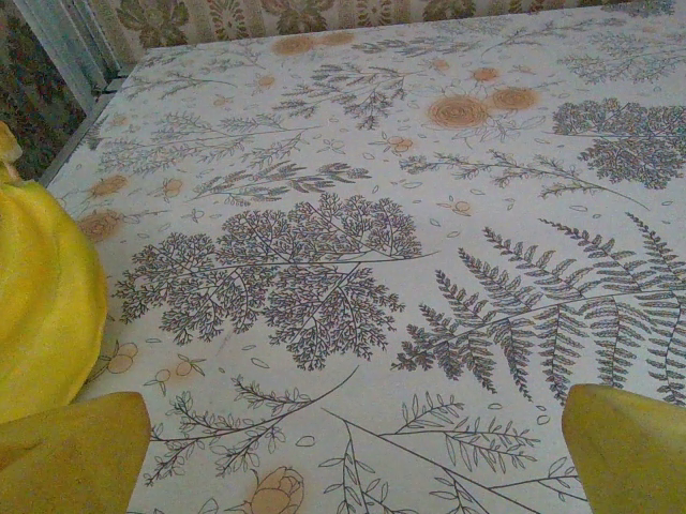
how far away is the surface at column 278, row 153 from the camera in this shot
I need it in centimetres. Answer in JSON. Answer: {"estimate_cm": 27.3}
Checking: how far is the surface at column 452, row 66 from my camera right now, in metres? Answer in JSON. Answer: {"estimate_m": 0.325}
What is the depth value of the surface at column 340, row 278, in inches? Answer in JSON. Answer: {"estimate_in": 8.0}
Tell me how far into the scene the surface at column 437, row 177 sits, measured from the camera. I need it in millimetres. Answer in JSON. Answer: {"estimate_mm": 243}
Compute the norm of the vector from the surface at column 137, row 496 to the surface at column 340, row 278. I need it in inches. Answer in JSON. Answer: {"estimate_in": 4.6}
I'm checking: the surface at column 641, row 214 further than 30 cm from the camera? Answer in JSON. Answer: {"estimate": false}
